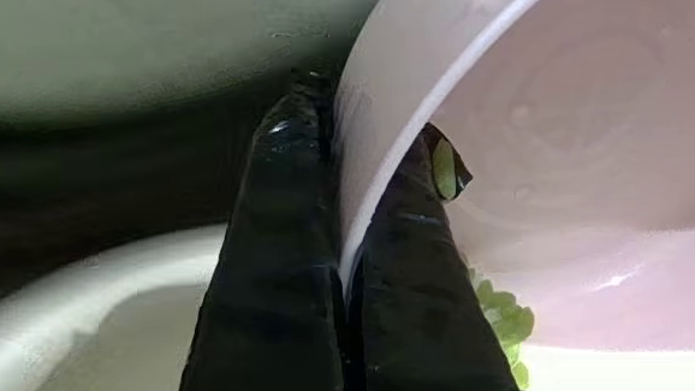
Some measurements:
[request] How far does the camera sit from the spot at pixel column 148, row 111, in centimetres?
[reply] approx. 18.7 centimetres
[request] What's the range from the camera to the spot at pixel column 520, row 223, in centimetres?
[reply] approx. 17.5 centimetres
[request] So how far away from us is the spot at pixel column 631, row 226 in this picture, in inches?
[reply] approx. 6.9 inches
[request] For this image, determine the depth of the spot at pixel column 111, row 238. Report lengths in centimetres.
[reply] approx. 22.8 centimetres
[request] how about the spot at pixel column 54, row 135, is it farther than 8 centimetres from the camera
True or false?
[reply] true
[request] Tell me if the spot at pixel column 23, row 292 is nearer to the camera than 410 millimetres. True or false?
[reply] true
